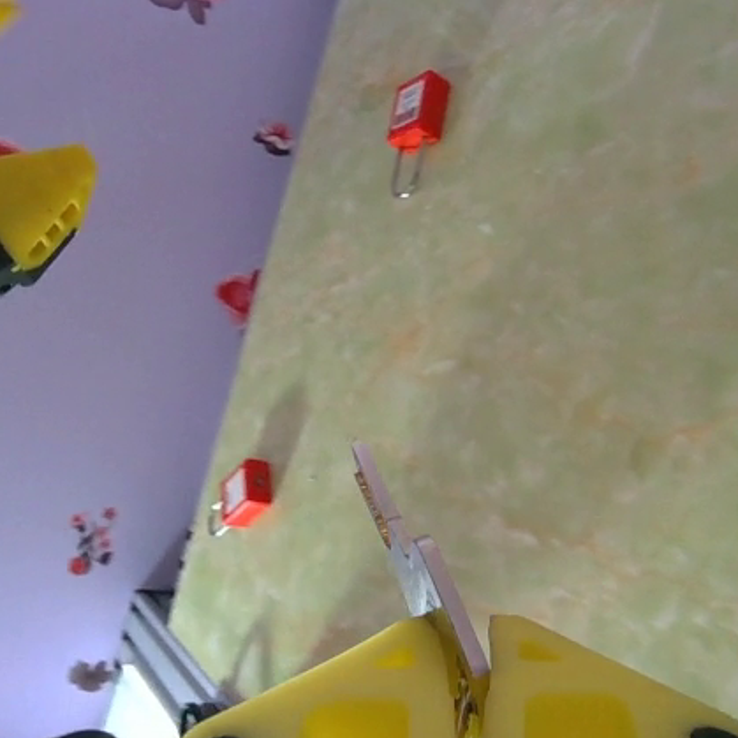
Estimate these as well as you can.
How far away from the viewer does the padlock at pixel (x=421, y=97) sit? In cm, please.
46.7 cm
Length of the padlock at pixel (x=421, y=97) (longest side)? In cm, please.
8.7 cm
